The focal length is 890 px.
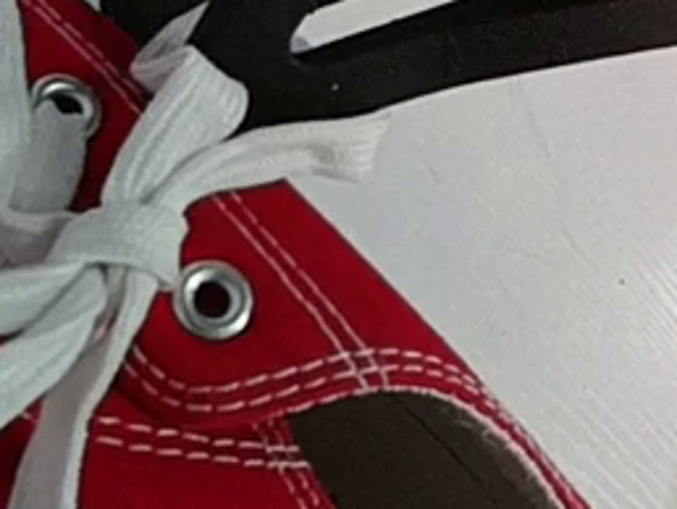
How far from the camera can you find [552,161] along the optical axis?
257 millimetres

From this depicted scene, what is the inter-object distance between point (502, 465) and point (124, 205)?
74 mm

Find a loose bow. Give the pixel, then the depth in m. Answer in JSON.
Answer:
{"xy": [127, 242], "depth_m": 0.093}

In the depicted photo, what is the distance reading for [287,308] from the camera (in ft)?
0.365

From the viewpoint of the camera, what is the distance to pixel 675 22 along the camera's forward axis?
0.117 metres

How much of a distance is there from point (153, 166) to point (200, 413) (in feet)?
0.098

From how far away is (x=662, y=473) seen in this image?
259 millimetres

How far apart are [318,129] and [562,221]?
0.152 m

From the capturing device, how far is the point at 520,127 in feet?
0.824

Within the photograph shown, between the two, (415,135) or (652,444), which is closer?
(415,135)

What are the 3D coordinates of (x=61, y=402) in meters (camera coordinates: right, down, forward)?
(-0.029, 0.015, 0.089)

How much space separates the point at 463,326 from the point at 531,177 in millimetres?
56

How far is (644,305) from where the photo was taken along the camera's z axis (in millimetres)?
271

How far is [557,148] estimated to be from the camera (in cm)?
26.0

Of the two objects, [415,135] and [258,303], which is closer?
[258,303]

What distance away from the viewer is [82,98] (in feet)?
0.359

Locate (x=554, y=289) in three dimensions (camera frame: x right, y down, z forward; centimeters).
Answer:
(6.0, 0.9, 24.2)
